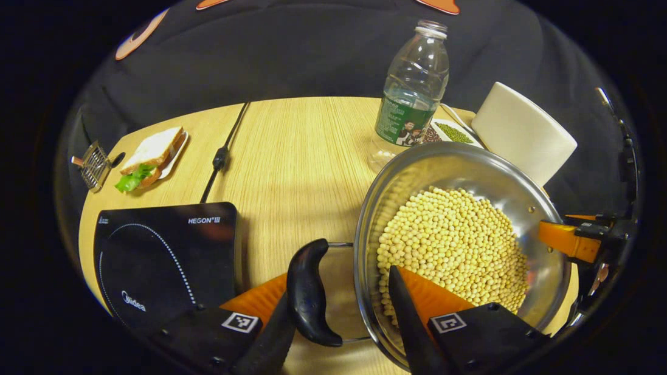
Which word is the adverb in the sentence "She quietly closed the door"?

Quietly

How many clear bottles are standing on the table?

Just one.

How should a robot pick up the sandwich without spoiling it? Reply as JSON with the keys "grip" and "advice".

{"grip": "gentle", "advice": "Support it from below and keep it level so the bread isn't crushed and the filling doesn't fall out."}

Which is the far one, the table at column 297, row 149 or the bottle at column 413, row 92? Answer in a sentence.

Measured from the camera, the farther of the table at column 297, row 149 and the bottle at column 413, row 92 is the table.

Is it the case that the spot at pixel column 462, row 281 is closer to the camera than the soybeans at column 455, row 247?

Yes.

how much deeper in the frame is the spot at pixel column 349, row 75 than the spot at pixel column 421, row 51
Measure in centimeters. Answer in a sentence.

From the camera, the spot at pixel column 349, row 75 is more distant than the spot at pixel column 421, row 51 by 25.9cm.

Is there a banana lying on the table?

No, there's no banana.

